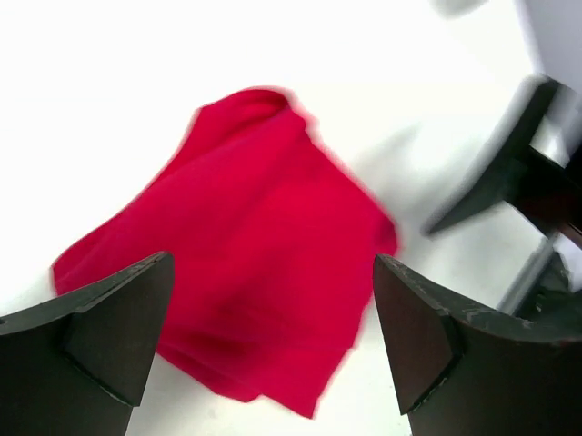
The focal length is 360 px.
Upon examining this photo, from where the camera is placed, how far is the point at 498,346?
2.40 inches

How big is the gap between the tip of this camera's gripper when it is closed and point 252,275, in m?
0.130

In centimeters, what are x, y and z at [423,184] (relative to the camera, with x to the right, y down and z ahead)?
(15.9, -4.2, 40.6)

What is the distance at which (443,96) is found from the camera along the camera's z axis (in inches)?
16.84

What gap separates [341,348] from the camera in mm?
322

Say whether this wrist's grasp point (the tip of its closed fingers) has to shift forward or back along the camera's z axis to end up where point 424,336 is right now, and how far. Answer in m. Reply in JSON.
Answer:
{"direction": "back", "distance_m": 0.056}

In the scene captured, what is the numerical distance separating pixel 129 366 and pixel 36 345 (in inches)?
1.78

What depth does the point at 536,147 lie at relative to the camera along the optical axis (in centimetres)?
24.5

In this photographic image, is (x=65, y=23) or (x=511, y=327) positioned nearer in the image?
(x=511, y=327)

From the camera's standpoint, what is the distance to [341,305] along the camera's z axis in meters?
0.323

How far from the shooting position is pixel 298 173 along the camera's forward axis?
0.305 metres

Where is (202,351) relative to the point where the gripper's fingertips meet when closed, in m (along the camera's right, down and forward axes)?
(-0.052, 0.075, 0.101)

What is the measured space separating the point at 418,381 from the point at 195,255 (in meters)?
0.186

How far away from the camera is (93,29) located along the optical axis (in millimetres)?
237

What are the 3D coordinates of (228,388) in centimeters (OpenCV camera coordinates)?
(-4.2, 12.7, 26.9)

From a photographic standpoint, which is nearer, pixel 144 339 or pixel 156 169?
pixel 144 339

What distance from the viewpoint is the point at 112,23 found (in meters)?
0.243

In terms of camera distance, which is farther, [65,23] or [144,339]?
[65,23]

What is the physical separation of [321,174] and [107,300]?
0.244 metres

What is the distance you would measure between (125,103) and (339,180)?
18.6cm

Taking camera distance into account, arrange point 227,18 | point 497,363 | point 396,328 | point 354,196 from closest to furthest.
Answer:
point 497,363
point 396,328
point 227,18
point 354,196

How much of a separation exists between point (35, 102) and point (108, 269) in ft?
0.373

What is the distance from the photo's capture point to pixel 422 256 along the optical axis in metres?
0.405

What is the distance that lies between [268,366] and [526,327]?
235 mm

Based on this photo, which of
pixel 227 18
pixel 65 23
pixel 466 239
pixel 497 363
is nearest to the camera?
pixel 497 363

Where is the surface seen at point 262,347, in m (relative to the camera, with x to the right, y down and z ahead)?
(-0.017, 0.098, 0.278)

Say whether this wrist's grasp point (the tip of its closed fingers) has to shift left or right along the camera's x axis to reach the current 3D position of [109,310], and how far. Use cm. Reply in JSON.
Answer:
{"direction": "left", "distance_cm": 4.3}
